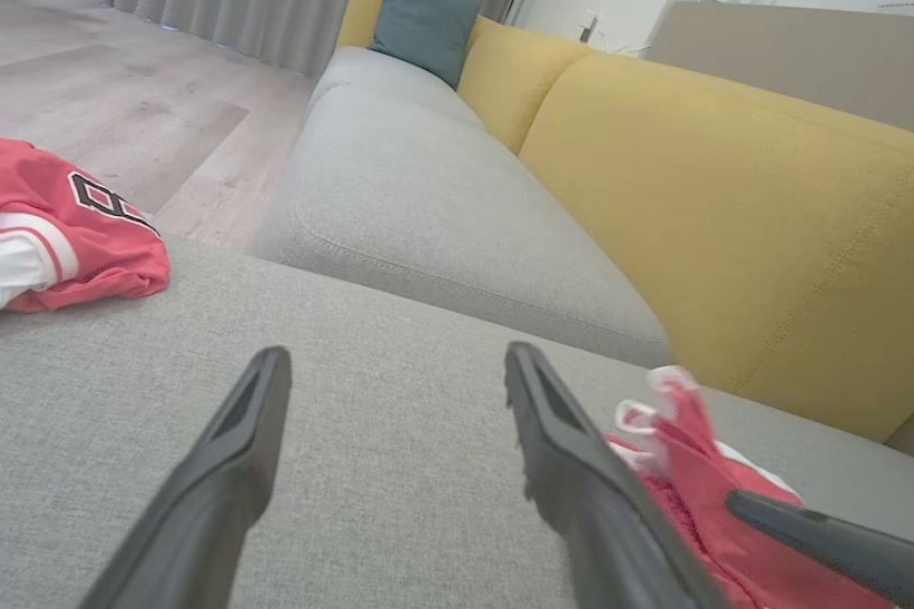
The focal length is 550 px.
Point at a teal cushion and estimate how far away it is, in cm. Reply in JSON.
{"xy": [426, 10], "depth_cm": 251.9}
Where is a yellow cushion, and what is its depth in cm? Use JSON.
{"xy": [823, 244], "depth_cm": 62.1}
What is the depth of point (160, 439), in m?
0.24
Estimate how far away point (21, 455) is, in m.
0.22
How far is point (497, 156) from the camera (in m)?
1.26
